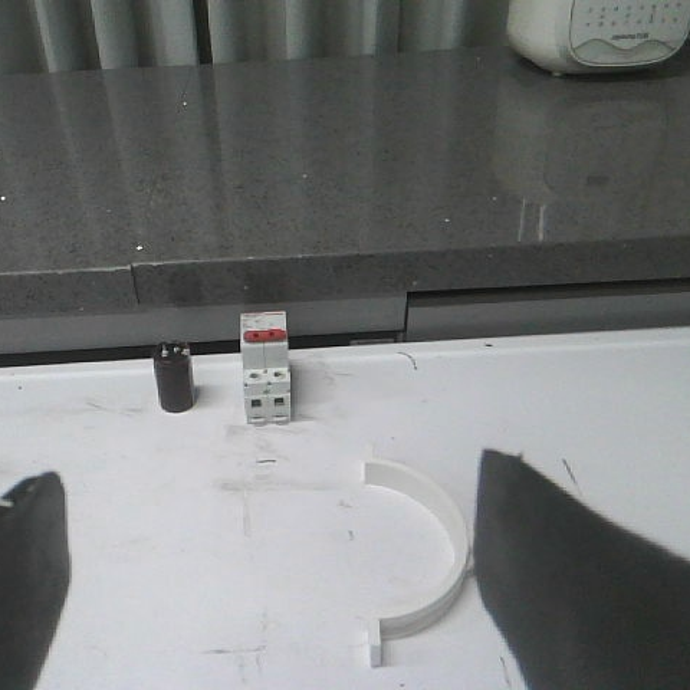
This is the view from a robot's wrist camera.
If a crop mistakenly cut the dark cylinder at <170, 355> out of the photo, which half was kept, right or left?
=> right
Would a gripper entering from the left border of the photo reach the dark cylinder at <170, 355> sooner than one entering from the right border?
=> yes
